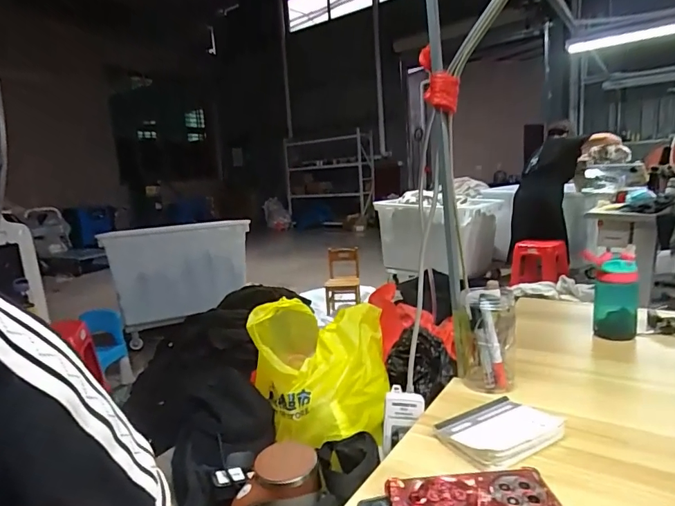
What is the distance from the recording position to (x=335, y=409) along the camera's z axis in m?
0.71

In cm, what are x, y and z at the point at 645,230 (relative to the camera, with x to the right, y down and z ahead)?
(168.4, -12.3, 239.9)

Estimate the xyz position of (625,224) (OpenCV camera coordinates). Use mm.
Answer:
(1577, -157, 2404)

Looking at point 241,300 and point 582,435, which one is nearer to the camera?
point 582,435

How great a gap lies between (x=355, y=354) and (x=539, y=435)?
12.38 inches

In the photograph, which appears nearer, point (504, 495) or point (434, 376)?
point (504, 495)

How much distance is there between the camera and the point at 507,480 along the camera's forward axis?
1.512 ft

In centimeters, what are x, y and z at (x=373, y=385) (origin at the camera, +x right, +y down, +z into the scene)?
(6.4, 23.7, 78.6)

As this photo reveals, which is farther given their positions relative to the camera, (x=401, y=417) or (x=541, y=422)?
(x=401, y=417)

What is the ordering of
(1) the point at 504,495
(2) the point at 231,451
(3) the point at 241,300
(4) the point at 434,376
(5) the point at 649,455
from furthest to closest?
1. (3) the point at 241,300
2. (4) the point at 434,376
3. (2) the point at 231,451
4. (5) the point at 649,455
5. (1) the point at 504,495

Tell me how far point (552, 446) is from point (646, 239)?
94.53 inches

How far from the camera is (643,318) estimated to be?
35.37 inches

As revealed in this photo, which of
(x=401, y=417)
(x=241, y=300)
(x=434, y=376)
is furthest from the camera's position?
(x=241, y=300)

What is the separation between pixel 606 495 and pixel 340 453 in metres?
0.36

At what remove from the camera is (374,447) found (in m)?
0.67

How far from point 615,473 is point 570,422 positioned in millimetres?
96

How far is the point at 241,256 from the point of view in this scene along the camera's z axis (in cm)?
292.8

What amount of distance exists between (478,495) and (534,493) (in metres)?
0.06

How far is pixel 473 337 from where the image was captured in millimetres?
692

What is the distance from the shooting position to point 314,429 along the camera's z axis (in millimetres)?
697

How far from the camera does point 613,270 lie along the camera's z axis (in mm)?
823

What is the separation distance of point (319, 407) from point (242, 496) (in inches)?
6.76

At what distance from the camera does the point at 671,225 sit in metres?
2.36
